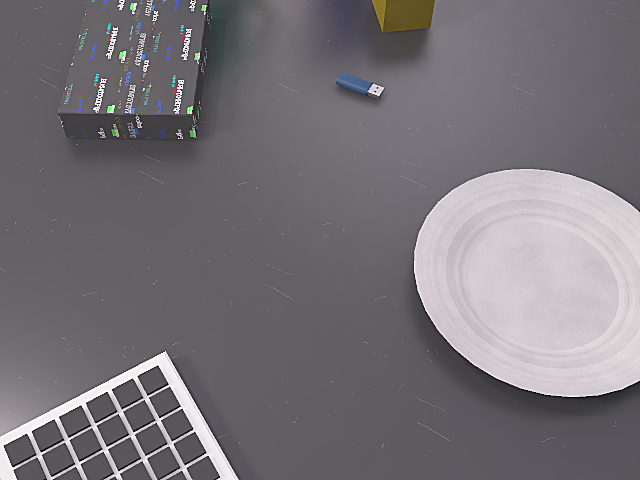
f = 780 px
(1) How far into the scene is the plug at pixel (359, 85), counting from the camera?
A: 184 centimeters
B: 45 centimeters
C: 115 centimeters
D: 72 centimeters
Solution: D
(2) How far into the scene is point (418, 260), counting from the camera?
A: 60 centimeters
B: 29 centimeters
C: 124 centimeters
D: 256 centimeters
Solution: A
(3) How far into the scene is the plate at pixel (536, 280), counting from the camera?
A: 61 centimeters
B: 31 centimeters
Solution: A
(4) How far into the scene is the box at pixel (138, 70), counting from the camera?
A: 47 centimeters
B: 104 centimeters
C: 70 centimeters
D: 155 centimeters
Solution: C
